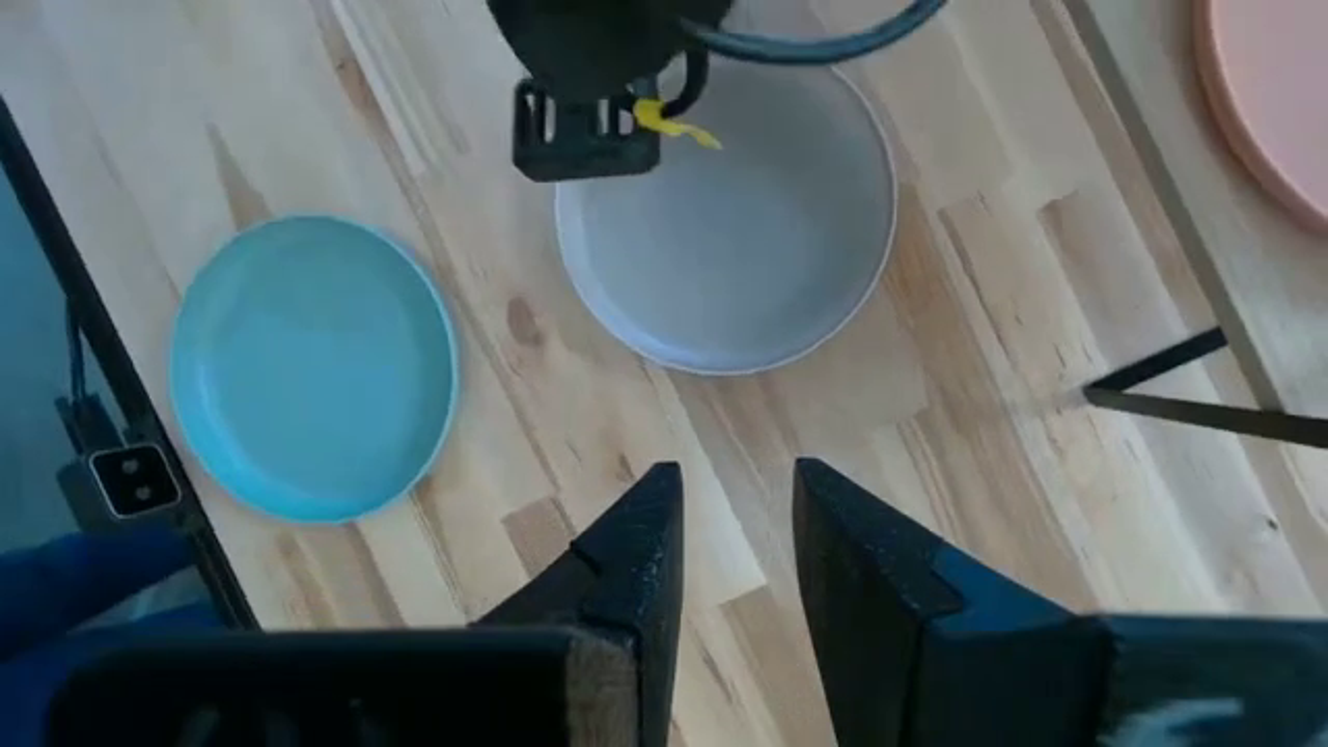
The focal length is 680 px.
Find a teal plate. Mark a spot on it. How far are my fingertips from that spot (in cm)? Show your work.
Where the fingertips would meet: pixel (743, 490), depth ≈ 10.9 cm
Teal plate: pixel (316, 341), depth ≈ 41.9 cm
Ahead = object depth - fingertip depth = 41.9 - 10.9 = 31.0 cm
Right of the fingertips ≈ -23.6 cm
Down from the fingertips ≈ -4.0 cm
Straight-line distance = sqrt(ahead^2 + right^2 + down^2) = sqrt(31.0^2 + (-23.6)^2 + (-4.0)^2) = 39.2 cm
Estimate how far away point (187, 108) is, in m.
0.422
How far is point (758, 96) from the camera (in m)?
0.381
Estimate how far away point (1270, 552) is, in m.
0.364
